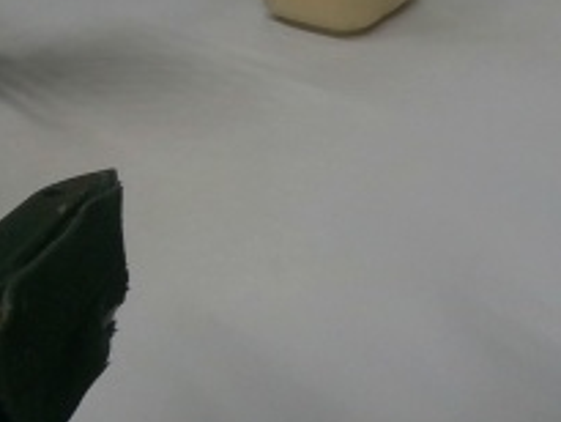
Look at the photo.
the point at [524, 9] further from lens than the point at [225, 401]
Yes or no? Yes.
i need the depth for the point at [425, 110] I'd estimate 273 mm.
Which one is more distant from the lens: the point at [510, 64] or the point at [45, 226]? The point at [510, 64], I'd say.
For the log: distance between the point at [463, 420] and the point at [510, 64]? About 199 mm.
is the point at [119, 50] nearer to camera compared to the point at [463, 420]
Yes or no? No.
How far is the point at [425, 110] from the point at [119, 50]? About 195 mm, straight-line.
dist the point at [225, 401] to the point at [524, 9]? It comes to 287 mm.
